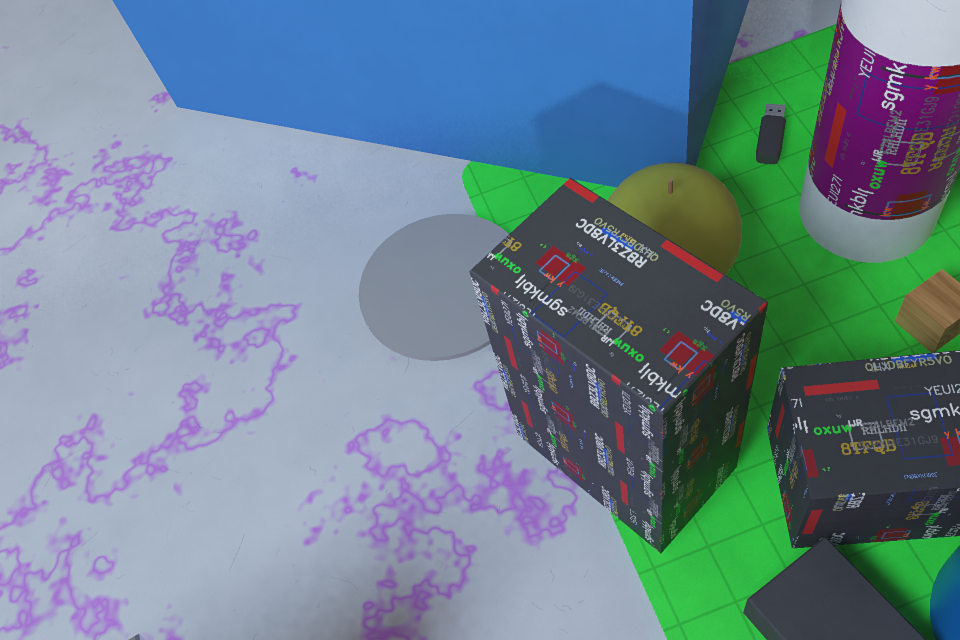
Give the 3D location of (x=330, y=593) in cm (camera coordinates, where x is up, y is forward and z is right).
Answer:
(-14.2, 48.5, -7.8)

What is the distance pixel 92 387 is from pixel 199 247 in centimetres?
11.4

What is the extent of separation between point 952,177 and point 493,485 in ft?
0.950

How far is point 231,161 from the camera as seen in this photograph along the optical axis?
2.167 ft

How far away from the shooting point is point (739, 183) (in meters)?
0.577

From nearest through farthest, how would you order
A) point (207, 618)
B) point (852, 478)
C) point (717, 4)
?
point (852, 478)
point (207, 618)
point (717, 4)

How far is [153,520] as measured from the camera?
524 millimetres

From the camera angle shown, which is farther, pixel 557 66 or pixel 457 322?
pixel 457 322

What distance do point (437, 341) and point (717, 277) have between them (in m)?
0.225

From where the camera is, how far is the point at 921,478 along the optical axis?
1.301 ft

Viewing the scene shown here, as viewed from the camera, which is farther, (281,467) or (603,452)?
(281,467)

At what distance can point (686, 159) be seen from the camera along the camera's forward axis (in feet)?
1.792

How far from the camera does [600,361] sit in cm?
34.5

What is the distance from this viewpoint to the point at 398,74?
573 mm

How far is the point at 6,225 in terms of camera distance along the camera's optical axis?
0.663 metres

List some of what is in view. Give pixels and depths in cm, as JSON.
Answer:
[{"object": "block", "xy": [932, 311], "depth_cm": 48.3}, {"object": "plug", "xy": [771, 134], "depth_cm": 58.1}]

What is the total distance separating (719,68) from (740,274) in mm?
142

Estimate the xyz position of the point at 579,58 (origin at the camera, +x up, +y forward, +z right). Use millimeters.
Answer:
(142, 507, 54)
